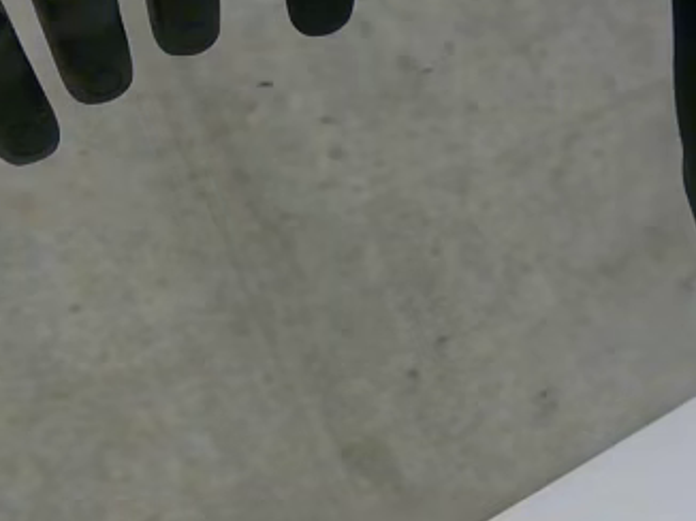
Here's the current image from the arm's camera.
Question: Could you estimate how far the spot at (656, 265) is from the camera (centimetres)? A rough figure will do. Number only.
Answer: 83

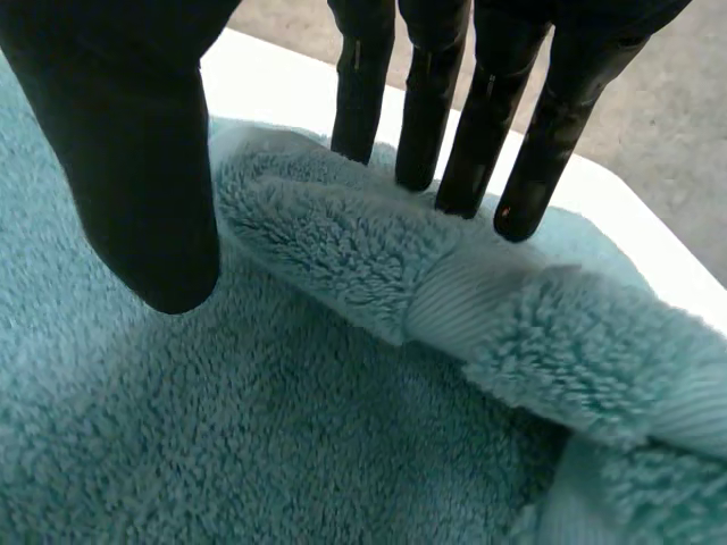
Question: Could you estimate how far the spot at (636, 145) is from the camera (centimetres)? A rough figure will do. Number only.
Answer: 56

